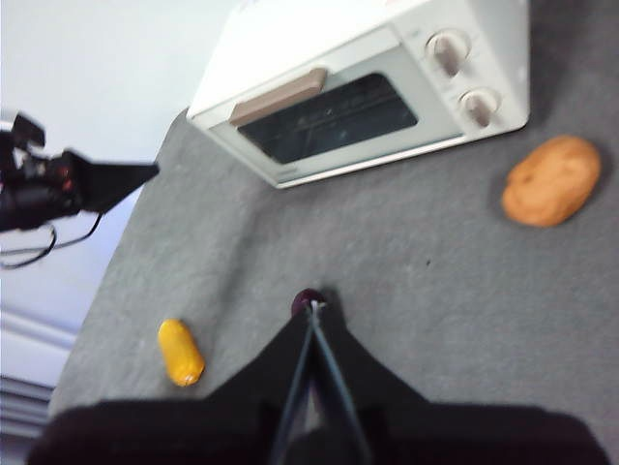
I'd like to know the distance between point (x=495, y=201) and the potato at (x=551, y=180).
8.6 centimeters
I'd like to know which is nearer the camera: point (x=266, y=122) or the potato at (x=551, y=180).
The potato at (x=551, y=180)
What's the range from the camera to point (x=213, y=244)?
75.7 centimeters
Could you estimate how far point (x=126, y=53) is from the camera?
100.9 centimeters
